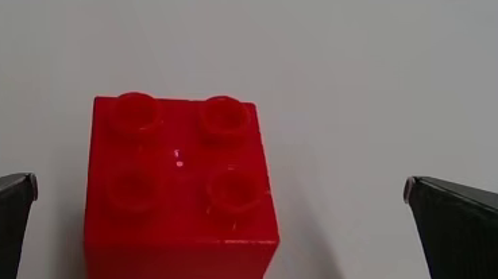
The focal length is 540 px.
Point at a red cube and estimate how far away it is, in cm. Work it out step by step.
Pixel: (178, 209)
Endpoints: (84, 211), (274, 211)
Size in the image = 274 - 84 = 190 px
Actual size ~ 3.2 cm
Distance from the camera = focal length * actual size / size in the image = 540 * 3.2 / 190 = 9.1 cm
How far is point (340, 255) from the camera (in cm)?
12.8
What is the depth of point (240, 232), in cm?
8.9
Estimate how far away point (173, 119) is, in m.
0.103
